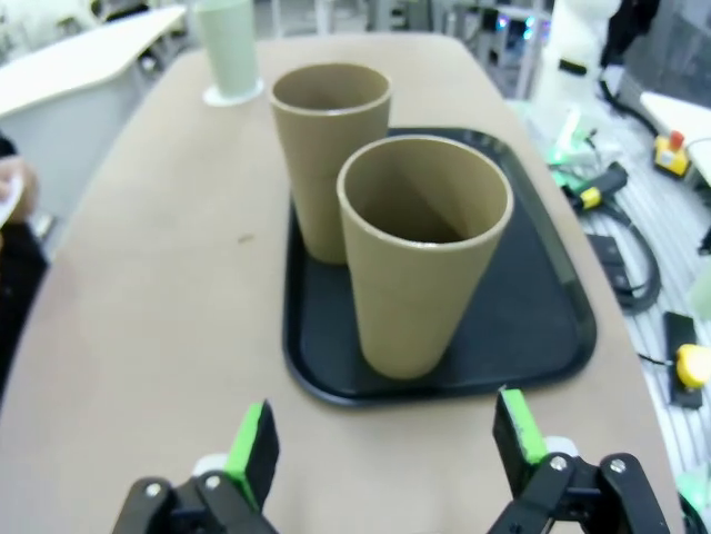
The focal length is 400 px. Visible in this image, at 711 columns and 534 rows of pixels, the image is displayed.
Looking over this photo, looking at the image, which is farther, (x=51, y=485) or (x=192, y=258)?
(x=192, y=258)

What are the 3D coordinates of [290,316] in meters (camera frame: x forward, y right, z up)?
(0.319, -0.053, -0.035)

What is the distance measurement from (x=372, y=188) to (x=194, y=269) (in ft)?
0.698

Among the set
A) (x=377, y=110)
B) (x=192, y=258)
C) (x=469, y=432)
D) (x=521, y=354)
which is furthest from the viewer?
(x=192, y=258)

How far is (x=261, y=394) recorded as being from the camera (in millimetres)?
289

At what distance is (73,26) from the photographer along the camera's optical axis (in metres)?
3.522

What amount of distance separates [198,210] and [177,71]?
448 millimetres

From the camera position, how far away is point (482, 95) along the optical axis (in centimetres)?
56.9

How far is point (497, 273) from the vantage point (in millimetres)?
354

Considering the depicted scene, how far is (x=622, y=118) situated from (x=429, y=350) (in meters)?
0.986

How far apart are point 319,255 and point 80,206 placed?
1.098 ft

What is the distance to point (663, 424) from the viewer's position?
38.7cm

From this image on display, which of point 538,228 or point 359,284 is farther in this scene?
point 538,228

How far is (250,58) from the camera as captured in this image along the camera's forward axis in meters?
0.526

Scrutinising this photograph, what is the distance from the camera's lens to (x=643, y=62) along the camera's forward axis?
237.5 cm

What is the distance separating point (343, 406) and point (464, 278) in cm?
14.6

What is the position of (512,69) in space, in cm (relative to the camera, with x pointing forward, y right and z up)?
(248.8, 110.7, 143.6)

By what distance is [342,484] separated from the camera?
0.248 metres

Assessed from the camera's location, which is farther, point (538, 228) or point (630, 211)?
point (630, 211)

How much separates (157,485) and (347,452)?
7.86 inches

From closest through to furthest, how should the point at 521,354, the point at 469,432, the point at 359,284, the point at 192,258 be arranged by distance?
the point at 359,284
the point at 469,432
the point at 521,354
the point at 192,258

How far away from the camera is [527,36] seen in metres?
2.365

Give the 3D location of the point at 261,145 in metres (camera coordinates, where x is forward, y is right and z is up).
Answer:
(0.486, -0.120, 0.160)
